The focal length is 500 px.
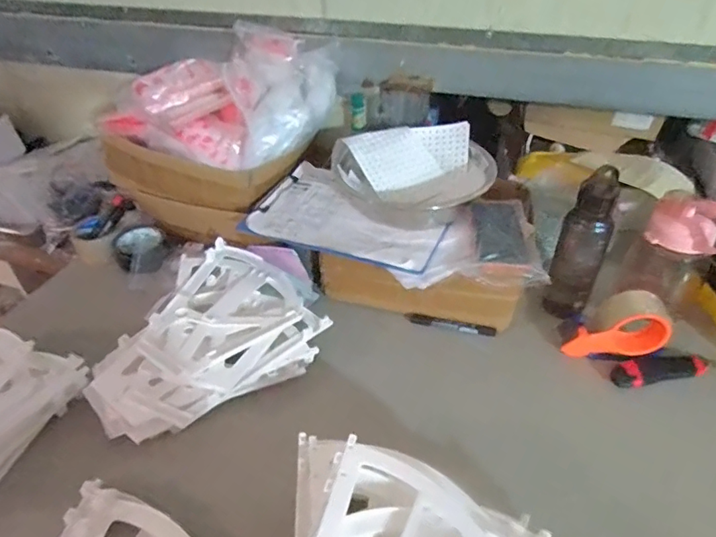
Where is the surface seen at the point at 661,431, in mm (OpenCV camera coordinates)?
(384, 207, 637)

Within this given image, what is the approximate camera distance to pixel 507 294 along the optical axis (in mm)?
723

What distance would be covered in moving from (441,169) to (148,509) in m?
0.637

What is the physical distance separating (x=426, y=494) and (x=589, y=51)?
697 mm

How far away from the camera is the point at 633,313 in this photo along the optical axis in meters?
0.701

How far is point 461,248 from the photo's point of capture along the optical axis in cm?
71.8

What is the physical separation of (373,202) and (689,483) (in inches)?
21.58

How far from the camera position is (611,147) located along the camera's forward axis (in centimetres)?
99.3

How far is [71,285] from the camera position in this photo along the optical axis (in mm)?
895

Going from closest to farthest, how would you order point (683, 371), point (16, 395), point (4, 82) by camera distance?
point (16, 395) → point (683, 371) → point (4, 82)

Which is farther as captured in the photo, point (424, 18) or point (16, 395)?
point (424, 18)

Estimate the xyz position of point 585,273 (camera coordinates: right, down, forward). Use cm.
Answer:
(33.3, 0.7, 73.6)

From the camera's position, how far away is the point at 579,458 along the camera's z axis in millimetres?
631

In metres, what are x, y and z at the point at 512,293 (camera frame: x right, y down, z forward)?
(0.222, 0.036, 0.723)

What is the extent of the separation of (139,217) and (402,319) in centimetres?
57.9

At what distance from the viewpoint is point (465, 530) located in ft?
1.535

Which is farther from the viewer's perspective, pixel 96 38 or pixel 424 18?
pixel 96 38

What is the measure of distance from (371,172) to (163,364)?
0.435 m

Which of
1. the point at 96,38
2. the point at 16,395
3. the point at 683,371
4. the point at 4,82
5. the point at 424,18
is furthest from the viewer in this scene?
the point at 4,82

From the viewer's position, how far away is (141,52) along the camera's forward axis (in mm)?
1028

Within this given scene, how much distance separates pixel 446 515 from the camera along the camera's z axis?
1.554ft

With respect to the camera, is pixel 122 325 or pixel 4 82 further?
pixel 4 82

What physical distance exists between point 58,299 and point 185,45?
59.5 cm
